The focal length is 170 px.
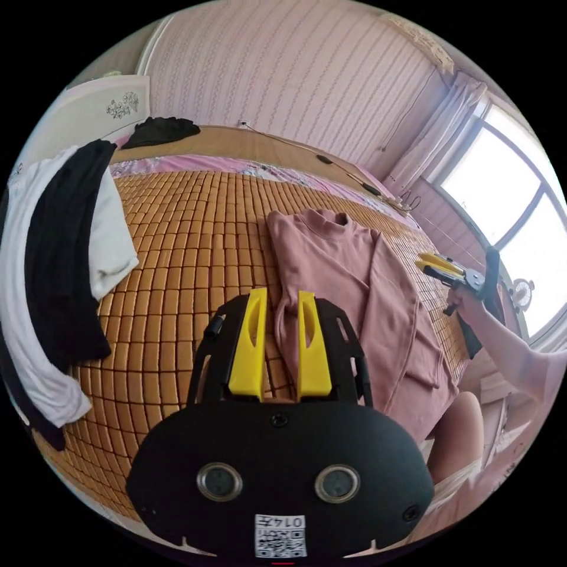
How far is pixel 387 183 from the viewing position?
5.082 feet

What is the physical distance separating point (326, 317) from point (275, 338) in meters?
0.162

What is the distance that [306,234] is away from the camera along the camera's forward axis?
38.0 cm

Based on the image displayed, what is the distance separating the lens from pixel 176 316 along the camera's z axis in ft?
0.688

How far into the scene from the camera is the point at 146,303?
0.650 ft

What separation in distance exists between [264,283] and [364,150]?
207.5 centimetres

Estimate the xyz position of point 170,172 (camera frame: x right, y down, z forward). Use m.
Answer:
(-0.383, -0.385, 0.386)

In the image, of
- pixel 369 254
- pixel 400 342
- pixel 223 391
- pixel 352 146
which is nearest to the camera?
pixel 223 391

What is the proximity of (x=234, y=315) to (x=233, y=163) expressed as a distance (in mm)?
682

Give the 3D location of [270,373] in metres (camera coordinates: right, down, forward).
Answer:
(-0.022, 0.116, 0.211)

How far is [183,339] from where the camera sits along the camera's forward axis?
197 millimetres

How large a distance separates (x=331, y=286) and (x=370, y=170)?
2113 millimetres

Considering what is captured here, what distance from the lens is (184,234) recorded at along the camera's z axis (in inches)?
11.05

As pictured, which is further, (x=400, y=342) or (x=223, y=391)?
(x=400, y=342)

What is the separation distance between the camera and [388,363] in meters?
0.264

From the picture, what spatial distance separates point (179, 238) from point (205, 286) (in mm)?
124

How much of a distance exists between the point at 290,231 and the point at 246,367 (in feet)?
0.984

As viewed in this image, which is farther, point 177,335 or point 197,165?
point 197,165

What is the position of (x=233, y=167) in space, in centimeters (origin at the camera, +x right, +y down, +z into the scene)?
(-19.6, -44.9, 50.0)

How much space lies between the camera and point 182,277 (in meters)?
0.240

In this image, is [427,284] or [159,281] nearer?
[159,281]

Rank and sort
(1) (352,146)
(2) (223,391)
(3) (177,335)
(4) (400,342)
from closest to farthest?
1. (2) (223,391)
2. (3) (177,335)
3. (4) (400,342)
4. (1) (352,146)

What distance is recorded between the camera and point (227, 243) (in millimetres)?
305
